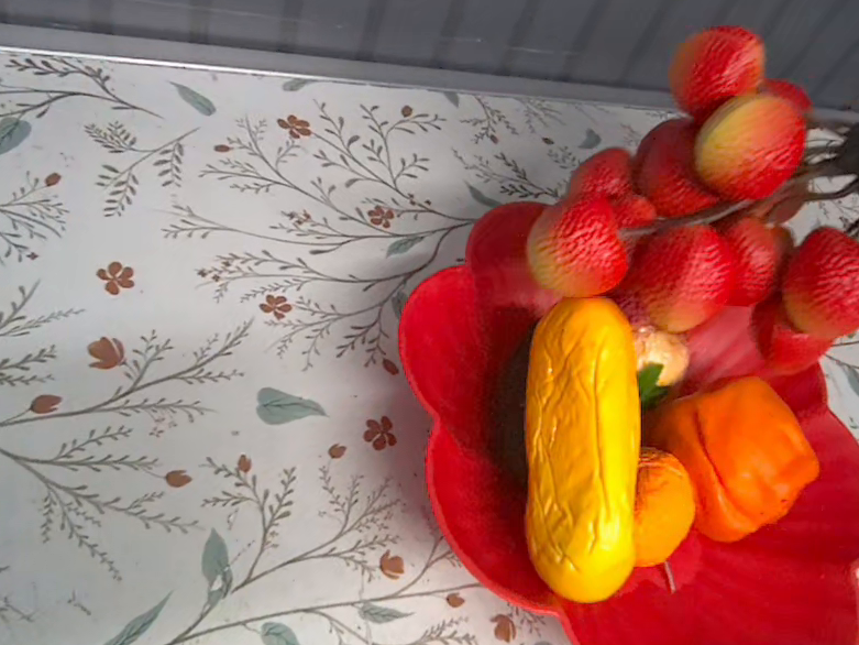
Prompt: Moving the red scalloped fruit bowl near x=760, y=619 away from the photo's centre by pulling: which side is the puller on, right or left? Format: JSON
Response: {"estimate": "right"}

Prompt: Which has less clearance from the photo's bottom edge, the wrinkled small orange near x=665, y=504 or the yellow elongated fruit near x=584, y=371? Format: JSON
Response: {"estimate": "the wrinkled small orange"}

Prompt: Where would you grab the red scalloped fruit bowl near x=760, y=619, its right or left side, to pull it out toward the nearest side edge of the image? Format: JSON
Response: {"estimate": "right"}

